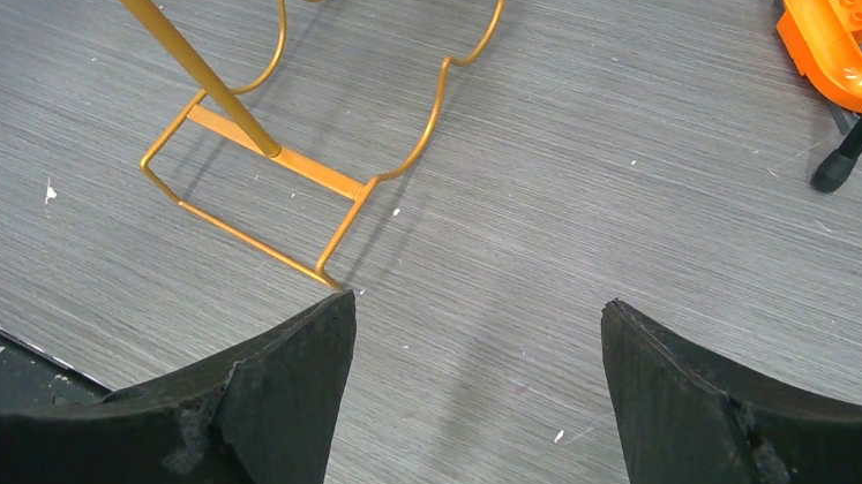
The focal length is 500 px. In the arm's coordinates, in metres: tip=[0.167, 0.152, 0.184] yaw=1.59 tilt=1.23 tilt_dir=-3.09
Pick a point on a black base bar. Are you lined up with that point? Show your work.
Black base bar: pixel (832, 173)
Going straight down, the gripper lands at: (506, 374)
Offset right in the image ≈ 0.217 m
Offset up in the image ≈ 0.125 m
Image right, in the arm's axes = (cos(yaw), sin(yaw)) = (cos(1.59), sin(1.59)) = (-0.019, 1.000)
Image up, in the arm's axes = (-sin(yaw), cos(yaw)) = (-1.000, -0.019)
Move = offset right × image right + offset up × image up = 0.217 × (-0.019, 1.000) + 0.125 × (-1.000, -0.019) = (-0.129, 0.215) m
Goal = tip + move = (0.167, 0.152) + (-0.129, 0.215) = (0.038, 0.367) m
Length of the move = √((-0.129)² + 0.215²) = 0.251 m
Lined up (within 0.02 m)? 0.251 ≥ 0.02, so no
